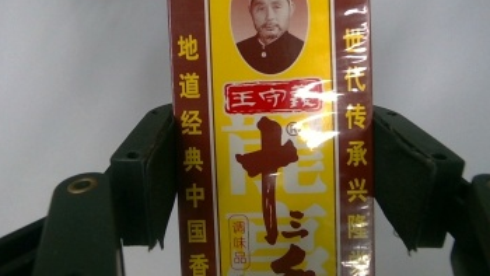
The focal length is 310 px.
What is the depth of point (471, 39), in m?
0.149
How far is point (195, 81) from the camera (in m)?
0.079
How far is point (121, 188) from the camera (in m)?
0.062
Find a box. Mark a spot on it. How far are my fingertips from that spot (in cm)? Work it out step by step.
Where the fingertips would meet: pixel (264, 128), depth ≈ 11.4 cm
Box: pixel (269, 2), depth ≈ 7.8 cm
Ahead = object depth - fingertip depth = 7.8 - 11.4 = -3.6 cm
Right of the fingertips ≈ -0.2 cm
Down from the fingertips ≈ -3.5 cm
Distance = √(ahead² + right² + down²) = √((-3.6)² + (-0.2)² + (-3.5)²) = 5.0 cm
